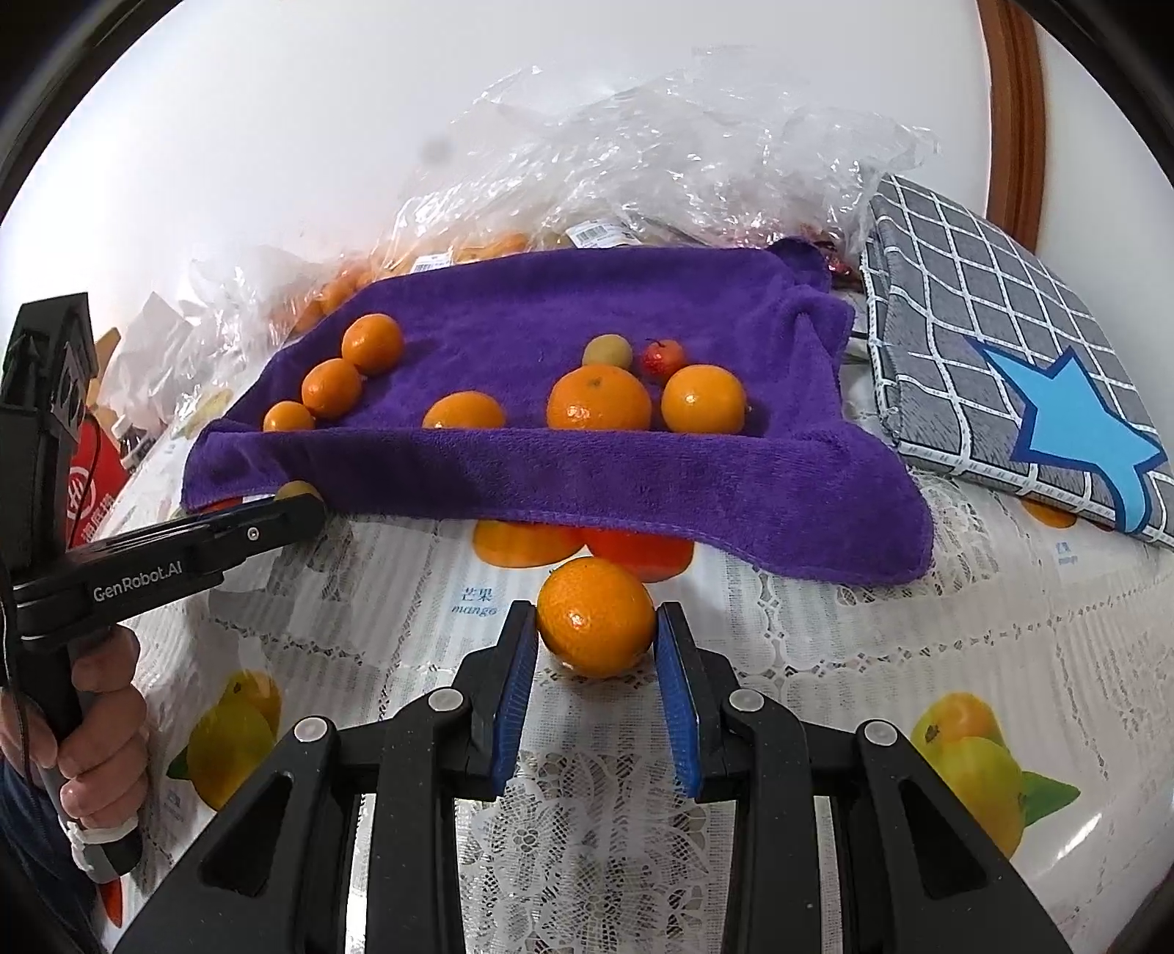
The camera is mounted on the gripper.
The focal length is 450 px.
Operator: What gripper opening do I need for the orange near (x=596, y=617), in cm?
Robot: 3.2 cm
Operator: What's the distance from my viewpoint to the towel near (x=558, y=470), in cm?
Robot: 15.1 cm
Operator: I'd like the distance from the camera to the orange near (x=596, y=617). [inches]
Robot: 4.2 in
